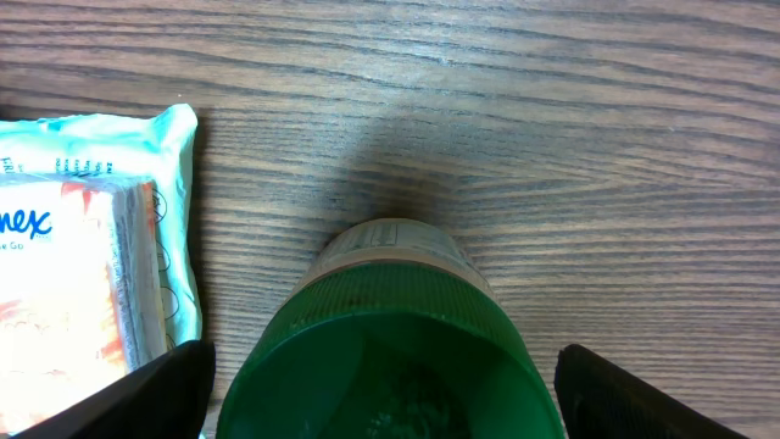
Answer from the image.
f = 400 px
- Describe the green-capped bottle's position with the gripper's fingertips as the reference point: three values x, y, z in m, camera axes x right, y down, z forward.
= (0.001, -0.009, -0.021)
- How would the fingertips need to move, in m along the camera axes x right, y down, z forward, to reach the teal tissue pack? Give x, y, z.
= (-0.080, -0.028, 0.009)
